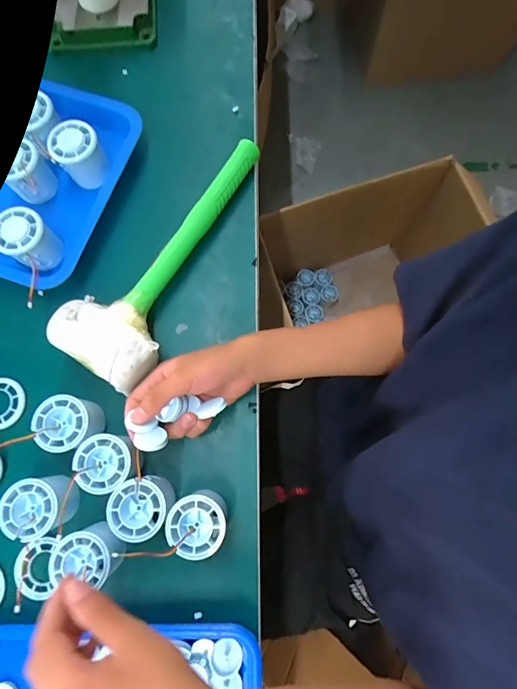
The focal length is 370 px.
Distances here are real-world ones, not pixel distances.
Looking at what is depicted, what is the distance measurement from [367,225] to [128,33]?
2.399ft

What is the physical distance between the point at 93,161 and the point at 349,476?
48.4 cm

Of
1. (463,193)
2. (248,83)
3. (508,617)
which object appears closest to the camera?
(508,617)

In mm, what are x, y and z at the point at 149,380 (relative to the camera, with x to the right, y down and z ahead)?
(-113, 37, 386)

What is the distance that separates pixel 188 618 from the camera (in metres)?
0.38

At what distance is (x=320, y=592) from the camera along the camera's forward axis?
20.74 inches

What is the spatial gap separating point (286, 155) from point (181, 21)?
0.75 m

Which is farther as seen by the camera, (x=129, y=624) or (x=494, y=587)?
(x=129, y=624)

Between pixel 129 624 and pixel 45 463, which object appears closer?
pixel 129 624

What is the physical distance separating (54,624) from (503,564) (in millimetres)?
291

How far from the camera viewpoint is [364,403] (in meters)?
0.45

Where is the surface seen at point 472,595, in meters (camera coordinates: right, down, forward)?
(0.139, 0.163, 0.243)

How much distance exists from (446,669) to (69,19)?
2.671 feet

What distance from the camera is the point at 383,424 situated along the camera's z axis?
378mm

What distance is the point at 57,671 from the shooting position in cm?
23.5

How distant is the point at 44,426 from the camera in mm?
374

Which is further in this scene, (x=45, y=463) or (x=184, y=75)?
(x=184, y=75)

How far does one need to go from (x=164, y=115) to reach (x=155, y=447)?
0.47 m

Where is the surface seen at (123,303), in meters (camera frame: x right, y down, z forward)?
(-0.147, -0.045, 0.407)

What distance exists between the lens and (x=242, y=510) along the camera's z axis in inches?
15.95

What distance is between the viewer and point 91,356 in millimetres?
385

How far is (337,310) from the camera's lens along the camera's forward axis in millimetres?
1192

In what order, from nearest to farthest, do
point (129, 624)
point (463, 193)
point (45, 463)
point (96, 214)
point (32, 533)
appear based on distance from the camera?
1. point (129, 624)
2. point (32, 533)
3. point (45, 463)
4. point (96, 214)
5. point (463, 193)
